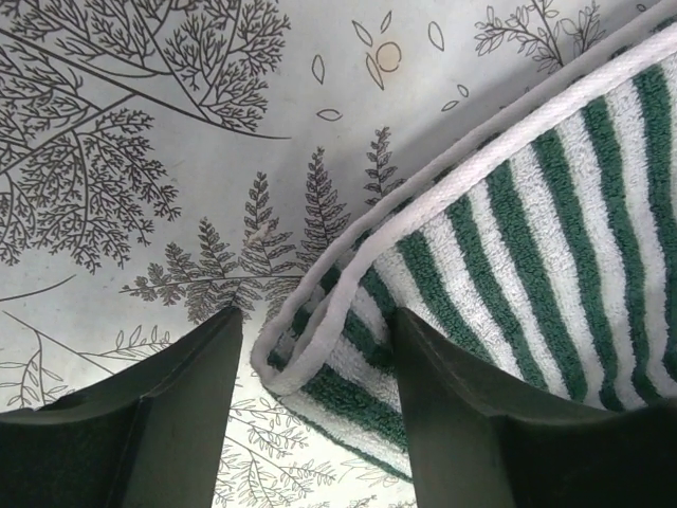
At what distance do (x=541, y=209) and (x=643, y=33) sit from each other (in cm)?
5.8

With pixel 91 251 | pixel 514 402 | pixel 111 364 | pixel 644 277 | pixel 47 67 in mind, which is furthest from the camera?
pixel 644 277

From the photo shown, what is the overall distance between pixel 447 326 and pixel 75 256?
0.12m

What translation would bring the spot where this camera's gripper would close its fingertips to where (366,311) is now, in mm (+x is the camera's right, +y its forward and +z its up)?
(16, -16, 4)

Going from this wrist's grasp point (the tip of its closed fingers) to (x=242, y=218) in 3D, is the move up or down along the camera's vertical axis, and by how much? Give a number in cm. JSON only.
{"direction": "up", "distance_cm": 3.1}

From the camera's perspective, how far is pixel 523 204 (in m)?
0.14

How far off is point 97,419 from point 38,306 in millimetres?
87

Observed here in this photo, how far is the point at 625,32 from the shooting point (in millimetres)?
137

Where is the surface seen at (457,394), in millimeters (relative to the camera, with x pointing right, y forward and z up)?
(21, 81, -25)

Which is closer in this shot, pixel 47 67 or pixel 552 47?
pixel 47 67

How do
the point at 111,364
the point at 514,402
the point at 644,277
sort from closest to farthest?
1. the point at 514,402
2. the point at 111,364
3. the point at 644,277

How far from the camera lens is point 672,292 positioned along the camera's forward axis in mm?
183

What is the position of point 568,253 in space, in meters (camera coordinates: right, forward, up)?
(0.077, 0.156, 0.000)

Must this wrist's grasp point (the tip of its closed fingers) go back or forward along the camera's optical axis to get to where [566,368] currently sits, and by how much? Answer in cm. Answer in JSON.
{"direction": "forward", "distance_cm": 3.6}

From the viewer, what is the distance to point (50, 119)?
104mm

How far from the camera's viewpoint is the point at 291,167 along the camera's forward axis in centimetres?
12.9

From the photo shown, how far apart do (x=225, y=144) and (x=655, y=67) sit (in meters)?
0.12

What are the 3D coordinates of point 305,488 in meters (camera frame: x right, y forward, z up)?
(-0.016, 0.212, -0.111)

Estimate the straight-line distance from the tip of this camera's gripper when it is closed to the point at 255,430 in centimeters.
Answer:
6.5

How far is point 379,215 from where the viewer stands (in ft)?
0.47

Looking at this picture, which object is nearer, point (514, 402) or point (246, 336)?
point (514, 402)

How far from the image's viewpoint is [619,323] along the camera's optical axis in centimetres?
18.2

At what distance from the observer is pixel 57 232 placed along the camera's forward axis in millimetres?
118

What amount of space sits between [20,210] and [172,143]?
0.04 meters

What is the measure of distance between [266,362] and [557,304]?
106 millimetres

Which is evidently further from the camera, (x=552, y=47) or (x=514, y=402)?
(x=552, y=47)

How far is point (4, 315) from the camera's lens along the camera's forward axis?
12.5cm
